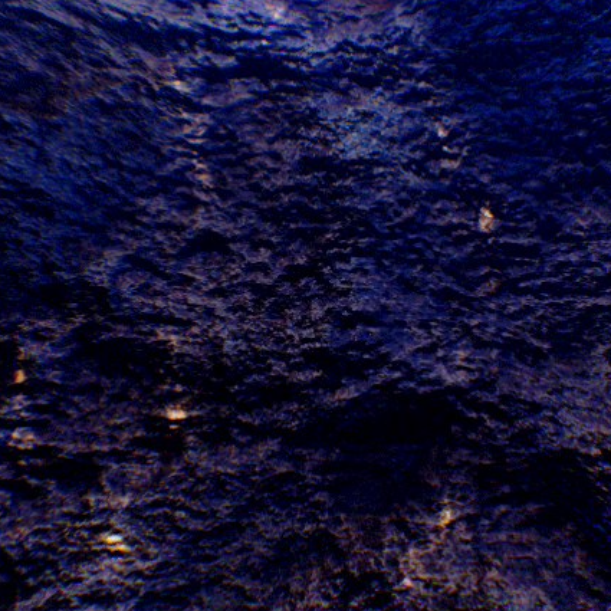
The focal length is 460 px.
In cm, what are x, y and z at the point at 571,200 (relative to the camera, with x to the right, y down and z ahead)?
(131, -52, 221)

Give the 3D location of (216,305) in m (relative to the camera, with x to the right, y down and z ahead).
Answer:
(-0.41, 0.00, 2.13)

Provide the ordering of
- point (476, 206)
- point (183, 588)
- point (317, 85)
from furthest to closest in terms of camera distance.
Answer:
point (317, 85), point (476, 206), point (183, 588)

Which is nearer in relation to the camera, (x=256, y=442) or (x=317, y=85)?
(x=256, y=442)

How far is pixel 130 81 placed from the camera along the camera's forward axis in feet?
7.37

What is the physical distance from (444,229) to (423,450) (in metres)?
1.08

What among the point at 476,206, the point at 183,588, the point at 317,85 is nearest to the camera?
the point at 183,588

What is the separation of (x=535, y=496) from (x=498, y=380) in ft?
1.55

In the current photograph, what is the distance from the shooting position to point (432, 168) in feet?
7.73

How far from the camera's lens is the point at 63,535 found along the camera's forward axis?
1.77 m

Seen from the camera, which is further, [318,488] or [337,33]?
[337,33]

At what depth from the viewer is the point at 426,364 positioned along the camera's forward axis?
2041 mm

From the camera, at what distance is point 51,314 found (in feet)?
6.65

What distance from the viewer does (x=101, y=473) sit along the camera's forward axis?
6.19 feet

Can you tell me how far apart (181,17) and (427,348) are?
217cm

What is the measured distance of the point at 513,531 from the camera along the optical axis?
1.74m

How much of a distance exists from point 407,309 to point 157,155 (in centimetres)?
145

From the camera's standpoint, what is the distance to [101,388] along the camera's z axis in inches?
78.5

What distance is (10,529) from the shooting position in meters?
1.73

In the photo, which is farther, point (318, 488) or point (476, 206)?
point (476, 206)

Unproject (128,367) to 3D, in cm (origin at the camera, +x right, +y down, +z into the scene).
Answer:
(-76, 27, 202)

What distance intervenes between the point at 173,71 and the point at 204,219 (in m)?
0.82

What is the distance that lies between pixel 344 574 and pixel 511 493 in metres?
0.72
